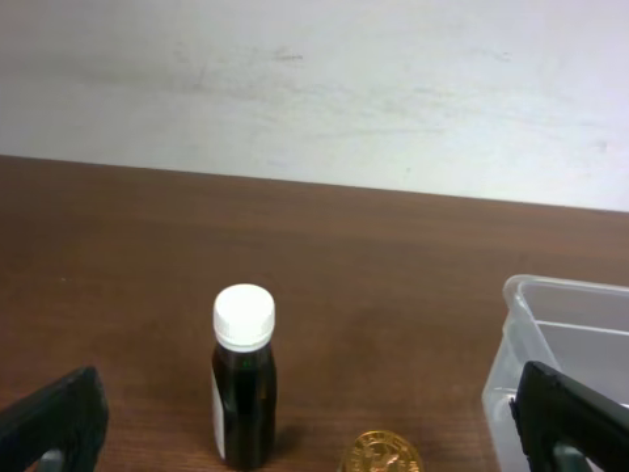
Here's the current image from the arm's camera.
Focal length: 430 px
1. Which is the closer of the two, point (316, 96) or the white cap located at (244, 316)? Answer in a sentence.
Of point (316, 96) and the white cap located at (244, 316), the one in front from the camera's view is the white cap located at (244, 316).
2. Depth to the pale wall located at (313, 92), please. Answer in a sentence.
From the lens, the pale wall located at (313, 92) is about 22.2 in away.
3. As seen in the photo, which lies farther from the camera: point (49, 273) or point (5, 432)? Answer in a sentence.
As for point (49, 273) and point (5, 432), the farther away is point (49, 273).
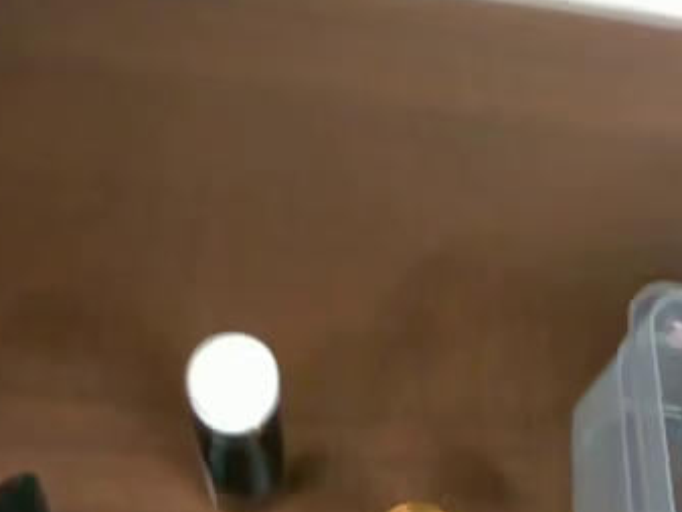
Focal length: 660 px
4. Which is the closer of the two, point (626, 1) or the white cap located at (233, 423)? Answer in a sentence.
Of point (626, 1) and the white cap located at (233, 423), the one in front from the camera's view is the white cap located at (233, 423).
5. Depth to point (608, 468), please. Answer in a sentence.
From the lens, point (608, 468) is about 11.5 in away.
6. As seen in the photo, which lies farther from the camera: point (606, 11) or point (114, 116)? Answer in a sentence.
As for point (606, 11) and point (114, 116), the farther away is point (606, 11).
